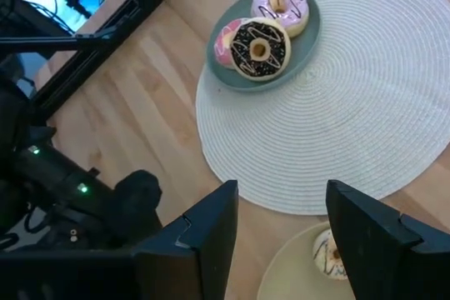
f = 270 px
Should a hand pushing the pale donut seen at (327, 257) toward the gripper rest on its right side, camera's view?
Yes
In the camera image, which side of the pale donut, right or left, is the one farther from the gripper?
Right
